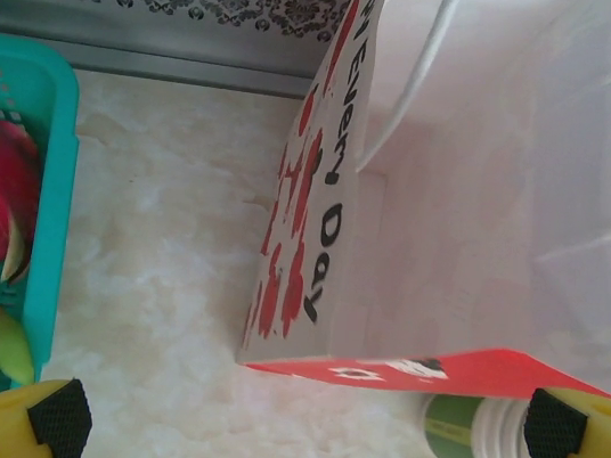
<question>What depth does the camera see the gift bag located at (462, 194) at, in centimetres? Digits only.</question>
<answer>30.1</answer>
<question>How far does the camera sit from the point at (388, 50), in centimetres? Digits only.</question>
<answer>29.1</answer>
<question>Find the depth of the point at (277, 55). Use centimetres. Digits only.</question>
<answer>45.5</answer>
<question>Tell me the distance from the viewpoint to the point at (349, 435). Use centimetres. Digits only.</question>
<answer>37.9</answer>
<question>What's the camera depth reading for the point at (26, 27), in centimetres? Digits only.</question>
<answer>40.8</answer>
